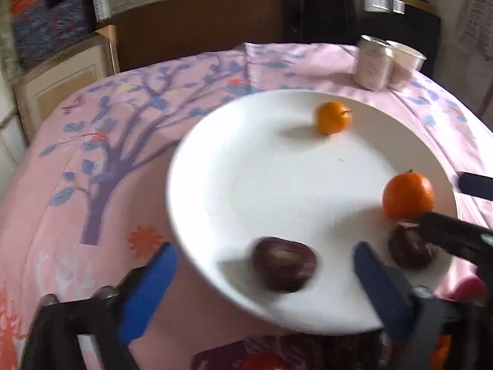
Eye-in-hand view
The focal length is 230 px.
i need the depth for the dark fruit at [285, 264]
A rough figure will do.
About 13 centimeters
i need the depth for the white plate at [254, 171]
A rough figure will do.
About 22 centimeters
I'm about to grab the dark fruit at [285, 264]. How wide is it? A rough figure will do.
About 4 centimeters
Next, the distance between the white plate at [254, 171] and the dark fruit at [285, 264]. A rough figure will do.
About 11 centimeters
